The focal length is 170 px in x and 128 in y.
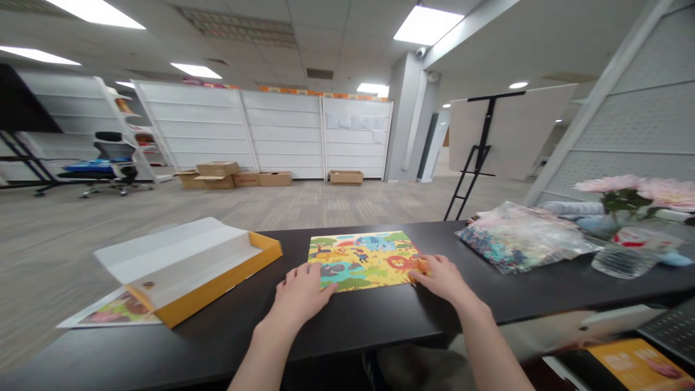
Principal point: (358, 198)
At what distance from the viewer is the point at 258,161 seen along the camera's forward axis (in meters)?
2.919

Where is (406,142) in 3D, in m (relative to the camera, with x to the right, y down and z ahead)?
(0.842, -1.296, 2.943)

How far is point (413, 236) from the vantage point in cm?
128.8

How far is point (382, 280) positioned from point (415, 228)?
46.11 inches

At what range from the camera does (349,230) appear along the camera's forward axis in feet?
5.394

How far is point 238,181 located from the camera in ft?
9.055

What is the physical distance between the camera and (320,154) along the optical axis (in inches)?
115.78

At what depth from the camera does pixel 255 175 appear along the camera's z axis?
9.202 feet

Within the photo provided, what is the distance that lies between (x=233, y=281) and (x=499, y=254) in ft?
2.074

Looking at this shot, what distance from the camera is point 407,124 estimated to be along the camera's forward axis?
273.5 cm

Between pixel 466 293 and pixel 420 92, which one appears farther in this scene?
pixel 420 92

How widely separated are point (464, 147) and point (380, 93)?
3.430 m

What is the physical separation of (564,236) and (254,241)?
831 mm

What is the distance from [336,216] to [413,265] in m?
1.434

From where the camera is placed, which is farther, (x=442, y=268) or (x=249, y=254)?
(x=249, y=254)

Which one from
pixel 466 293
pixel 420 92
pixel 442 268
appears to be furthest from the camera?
pixel 420 92

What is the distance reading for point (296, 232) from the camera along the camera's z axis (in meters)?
1.565

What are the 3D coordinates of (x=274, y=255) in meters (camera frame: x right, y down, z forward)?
(-0.209, 0.186, 0.417)

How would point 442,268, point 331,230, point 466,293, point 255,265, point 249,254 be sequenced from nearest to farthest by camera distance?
point 466,293
point 442,268
point 255,265
point 249,254
point 331,230

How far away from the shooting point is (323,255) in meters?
0.452

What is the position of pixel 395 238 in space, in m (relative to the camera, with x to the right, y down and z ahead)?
(0.119, 0.171, 0.535)

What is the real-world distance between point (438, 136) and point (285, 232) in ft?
10.454
